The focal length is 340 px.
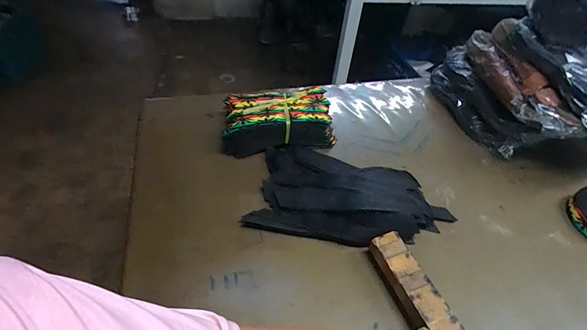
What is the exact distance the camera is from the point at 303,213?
48.2 cm

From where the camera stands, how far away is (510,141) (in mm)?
600

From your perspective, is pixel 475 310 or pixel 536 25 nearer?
pixel 475 310

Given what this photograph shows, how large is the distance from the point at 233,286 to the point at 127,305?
209 millimetres

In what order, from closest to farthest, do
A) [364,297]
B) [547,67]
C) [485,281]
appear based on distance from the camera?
[364,297] < [485,281] < [547,67]

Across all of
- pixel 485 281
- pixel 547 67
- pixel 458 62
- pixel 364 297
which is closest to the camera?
pixel 364 297

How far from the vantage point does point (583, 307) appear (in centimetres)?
43.1

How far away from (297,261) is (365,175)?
0.503 ft

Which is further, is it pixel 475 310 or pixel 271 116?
pixel 271 116

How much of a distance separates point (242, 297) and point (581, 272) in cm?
46.6

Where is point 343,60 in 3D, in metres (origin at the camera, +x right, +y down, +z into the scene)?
(0.226, -0.467, 1.509)

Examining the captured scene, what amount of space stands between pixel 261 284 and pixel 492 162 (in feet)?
1.581

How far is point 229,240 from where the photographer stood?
46.2cm

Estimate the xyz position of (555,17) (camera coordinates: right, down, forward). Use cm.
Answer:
(43.6, -24.5, 55.9)

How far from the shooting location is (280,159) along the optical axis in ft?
1.824

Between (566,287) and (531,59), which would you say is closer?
(566,287)

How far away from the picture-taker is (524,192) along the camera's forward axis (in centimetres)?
57.6

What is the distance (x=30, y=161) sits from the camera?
1044 mm

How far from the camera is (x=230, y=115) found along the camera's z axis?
1.885 ft

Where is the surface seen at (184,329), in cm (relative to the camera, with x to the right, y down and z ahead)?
(-7.8, 11.7, 23.9)

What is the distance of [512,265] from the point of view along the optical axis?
1.554 feet

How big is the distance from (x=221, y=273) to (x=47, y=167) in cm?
98.0

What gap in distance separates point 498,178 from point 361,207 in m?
0.303
